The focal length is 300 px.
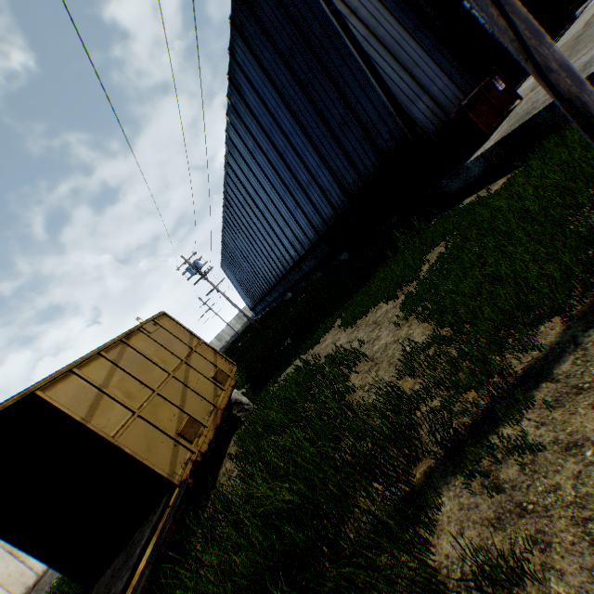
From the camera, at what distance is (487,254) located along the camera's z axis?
4391 mm

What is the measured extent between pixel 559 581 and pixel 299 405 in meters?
4.36

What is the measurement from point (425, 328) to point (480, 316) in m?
1.28

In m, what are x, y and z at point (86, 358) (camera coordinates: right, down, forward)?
(-4.54, 1.33, 6.41)

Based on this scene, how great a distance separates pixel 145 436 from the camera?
595 cm

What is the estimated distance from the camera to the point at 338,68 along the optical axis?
993cm

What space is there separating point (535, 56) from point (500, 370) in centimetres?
271

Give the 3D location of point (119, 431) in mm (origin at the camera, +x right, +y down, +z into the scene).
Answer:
(-3394, 2561, 5672)

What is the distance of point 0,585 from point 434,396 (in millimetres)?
17330

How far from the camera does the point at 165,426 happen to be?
6480 millimetres

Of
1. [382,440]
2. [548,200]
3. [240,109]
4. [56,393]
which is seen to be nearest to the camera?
[382,440]

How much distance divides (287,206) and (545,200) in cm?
1548

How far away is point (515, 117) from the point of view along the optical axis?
7.64 m

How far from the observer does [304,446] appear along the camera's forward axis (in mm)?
4270

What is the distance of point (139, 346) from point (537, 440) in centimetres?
835

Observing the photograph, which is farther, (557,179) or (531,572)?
(557,179)

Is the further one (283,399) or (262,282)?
(262,282)

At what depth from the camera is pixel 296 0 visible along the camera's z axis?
32.1 ft

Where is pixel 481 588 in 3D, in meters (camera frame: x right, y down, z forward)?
(1.05, 1.66, 1.69)

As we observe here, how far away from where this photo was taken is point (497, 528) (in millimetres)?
2014

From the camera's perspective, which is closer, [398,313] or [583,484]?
[583,484]

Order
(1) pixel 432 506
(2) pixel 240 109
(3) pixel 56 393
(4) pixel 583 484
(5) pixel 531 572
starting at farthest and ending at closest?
1. (2) pixel 240 109
2. (3) pixel 56 393
3. (1) pixel 432 506
4. (4) pixel 583 484
5. (5) pixel 531 572

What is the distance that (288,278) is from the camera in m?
27.0
